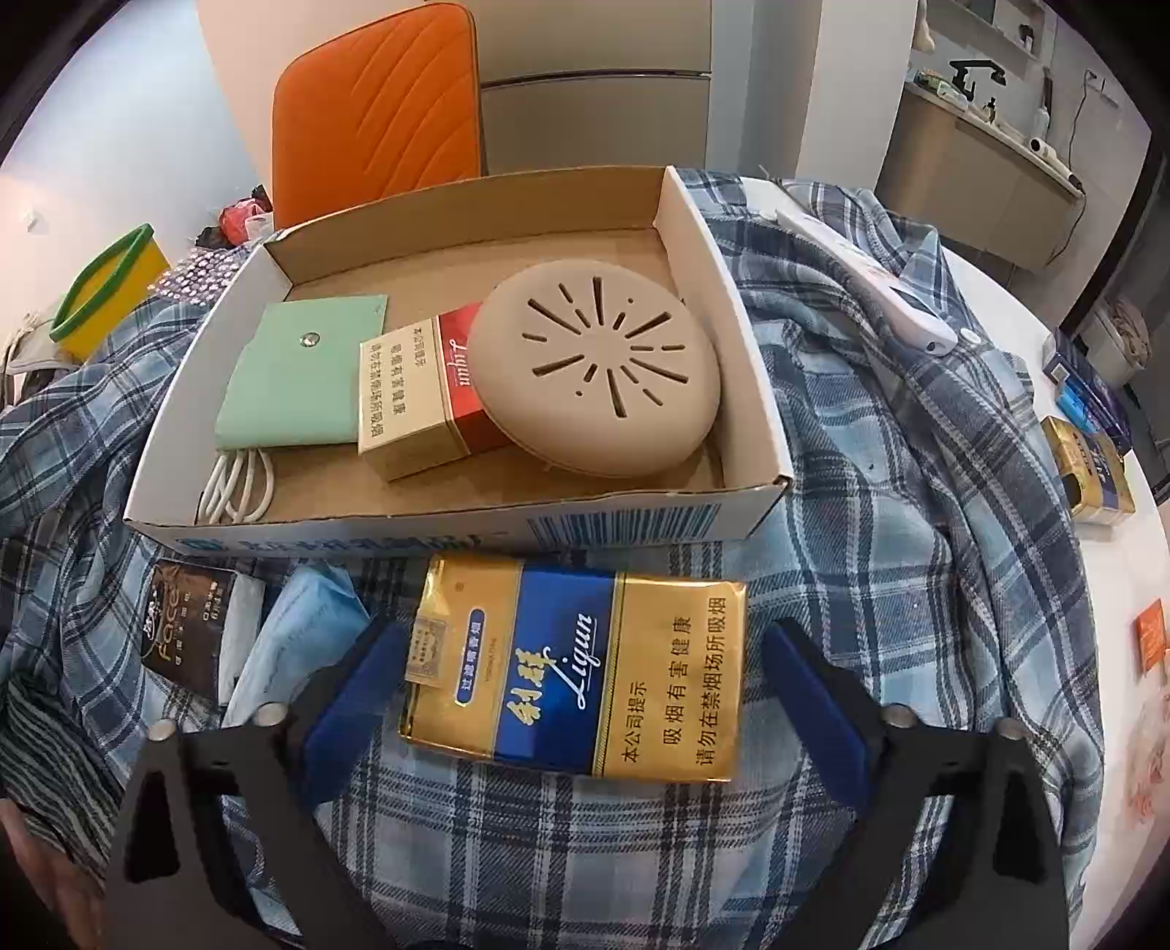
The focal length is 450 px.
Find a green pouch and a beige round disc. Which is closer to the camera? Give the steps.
Green pouch: pixel (300, 381), depth ≈ 15.4 cm
Beige round disc: pixel (600, 366), depth ≈ 12.8 cm
Depths: 12.8 < 15.4
Answer: beige round disc
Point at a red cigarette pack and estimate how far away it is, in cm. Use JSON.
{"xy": [417, 395], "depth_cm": 14.1}
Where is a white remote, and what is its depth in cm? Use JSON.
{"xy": [871, 286], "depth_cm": 15.2}
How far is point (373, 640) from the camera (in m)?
0.088
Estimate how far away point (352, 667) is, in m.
0.079
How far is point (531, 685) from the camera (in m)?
0.103
